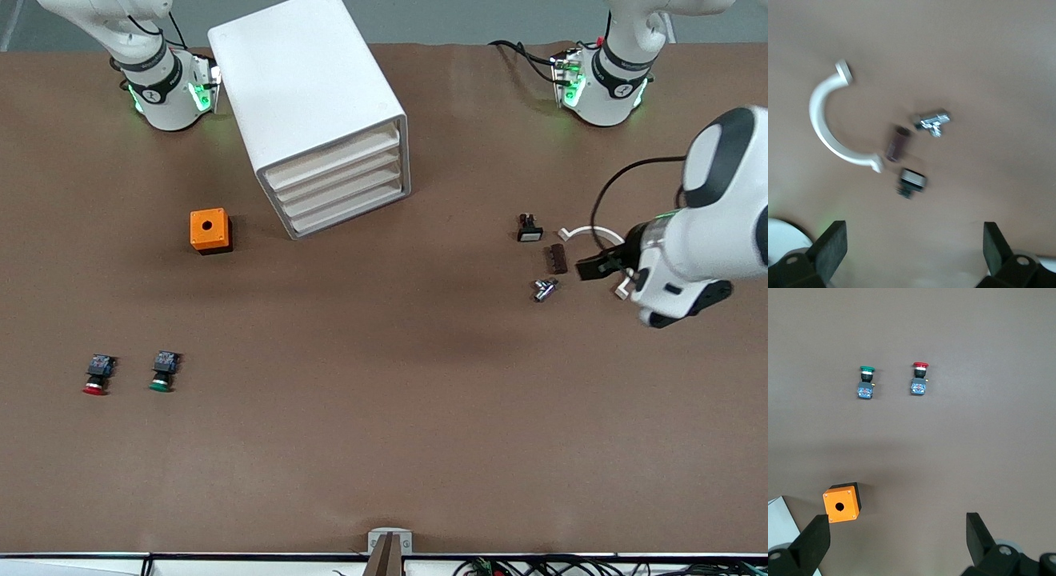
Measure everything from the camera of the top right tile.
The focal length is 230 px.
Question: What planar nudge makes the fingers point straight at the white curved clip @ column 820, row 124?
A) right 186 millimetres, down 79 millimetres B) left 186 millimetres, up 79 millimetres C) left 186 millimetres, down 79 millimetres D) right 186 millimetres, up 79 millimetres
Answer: B

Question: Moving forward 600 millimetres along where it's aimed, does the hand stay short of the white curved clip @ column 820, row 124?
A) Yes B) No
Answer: B

